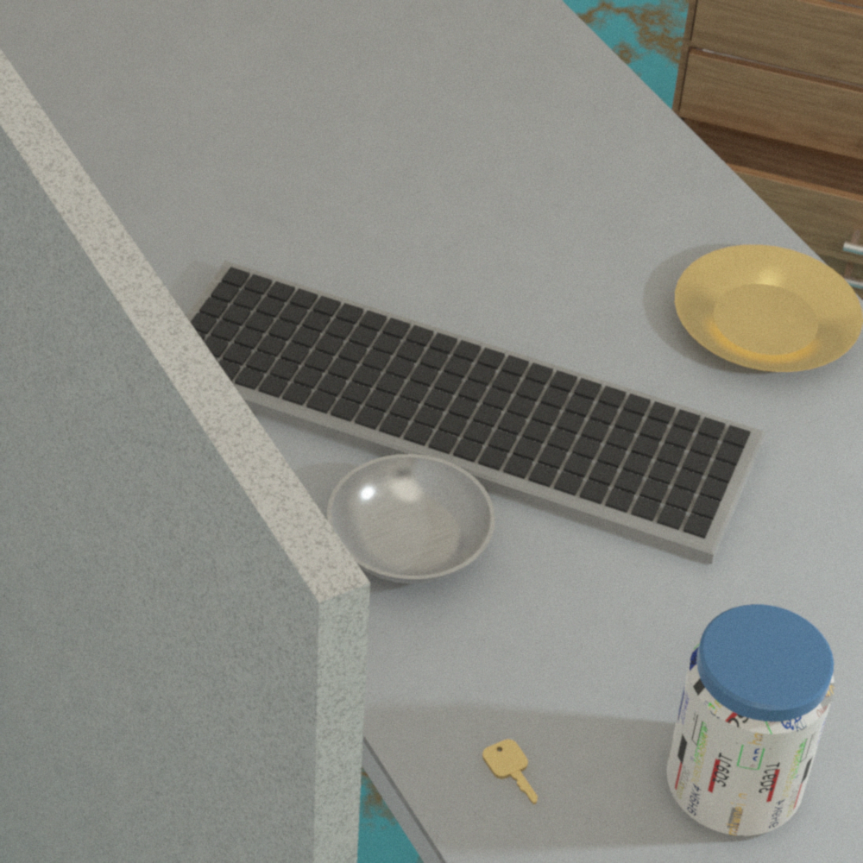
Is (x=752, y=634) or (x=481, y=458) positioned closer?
(x=752, y=634)

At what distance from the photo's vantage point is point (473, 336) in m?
1.64

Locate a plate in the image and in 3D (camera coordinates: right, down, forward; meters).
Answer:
(768, 308), at (0.260, -0.095, 1.676)

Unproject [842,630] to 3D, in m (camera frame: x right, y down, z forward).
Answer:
(0.277, 0.134, 1.460)

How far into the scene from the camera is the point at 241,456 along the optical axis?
79.6 cm

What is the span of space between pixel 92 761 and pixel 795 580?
529 mm

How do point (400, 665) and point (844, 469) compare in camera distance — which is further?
point (844, 469)

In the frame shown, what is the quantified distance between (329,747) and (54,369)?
0.848 ft

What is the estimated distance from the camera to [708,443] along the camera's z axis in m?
1.55

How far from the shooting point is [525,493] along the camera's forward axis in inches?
59.73

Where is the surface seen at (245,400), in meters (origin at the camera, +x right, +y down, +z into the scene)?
(-0.134, -0.023, 1.567)

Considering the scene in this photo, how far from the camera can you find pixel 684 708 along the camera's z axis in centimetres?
130.3

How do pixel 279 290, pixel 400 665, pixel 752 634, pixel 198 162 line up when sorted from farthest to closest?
pixel 198 162 > pixel 279 290 > pixel 400 665 > pixel 752 634

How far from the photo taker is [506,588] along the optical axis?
147.0 centimetres

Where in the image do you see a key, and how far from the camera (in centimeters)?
[509, 765], 136.4 centimeters

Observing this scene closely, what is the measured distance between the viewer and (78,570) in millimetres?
1073

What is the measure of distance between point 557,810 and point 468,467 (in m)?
0.28

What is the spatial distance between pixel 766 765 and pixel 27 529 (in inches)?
17.96

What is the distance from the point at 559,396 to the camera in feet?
5.18
